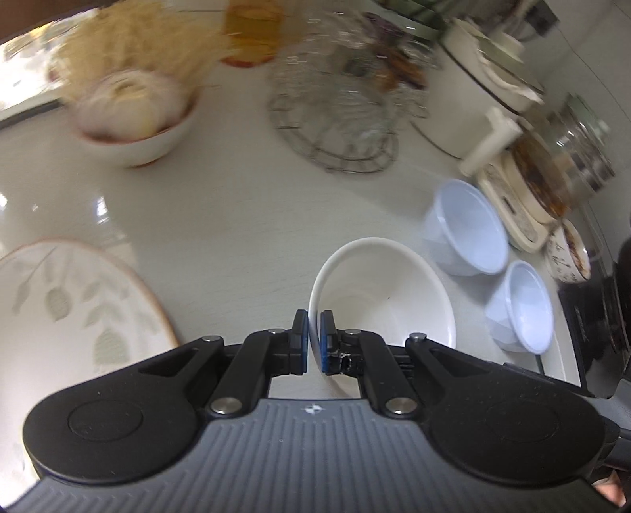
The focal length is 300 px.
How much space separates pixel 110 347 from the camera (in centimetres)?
15.2

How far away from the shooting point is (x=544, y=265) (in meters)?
0.425

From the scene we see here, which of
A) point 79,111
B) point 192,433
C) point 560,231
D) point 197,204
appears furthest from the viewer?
point 560,231

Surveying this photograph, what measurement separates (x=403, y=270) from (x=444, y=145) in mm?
300

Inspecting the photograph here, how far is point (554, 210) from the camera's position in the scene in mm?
367

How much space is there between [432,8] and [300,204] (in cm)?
44.5

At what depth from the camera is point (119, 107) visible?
5.92 inches

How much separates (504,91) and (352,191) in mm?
260

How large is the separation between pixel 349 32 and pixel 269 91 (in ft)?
0.494

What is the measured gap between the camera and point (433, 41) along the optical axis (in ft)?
1.182

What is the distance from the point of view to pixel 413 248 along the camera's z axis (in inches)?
12.26

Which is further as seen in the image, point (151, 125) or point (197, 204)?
point (197, 204)

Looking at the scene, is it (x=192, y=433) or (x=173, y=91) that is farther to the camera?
(x=173, y=91)

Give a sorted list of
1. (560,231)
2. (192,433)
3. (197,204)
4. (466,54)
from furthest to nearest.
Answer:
(560,231) → (466,54) → (197,204) → (192,433)

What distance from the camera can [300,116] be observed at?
0.313 meters

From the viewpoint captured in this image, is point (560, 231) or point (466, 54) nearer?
point (466, 54)

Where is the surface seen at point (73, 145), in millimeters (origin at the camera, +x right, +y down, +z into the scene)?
(-249, -112, 214)

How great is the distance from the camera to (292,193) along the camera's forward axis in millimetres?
283

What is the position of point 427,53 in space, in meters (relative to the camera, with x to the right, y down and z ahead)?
(0.132, -0.237, 0.272)

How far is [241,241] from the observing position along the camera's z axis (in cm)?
24.5

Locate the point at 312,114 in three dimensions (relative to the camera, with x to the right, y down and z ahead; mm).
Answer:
(-3, -148, 287)

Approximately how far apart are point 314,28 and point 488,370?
273 mm

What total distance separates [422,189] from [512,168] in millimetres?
202
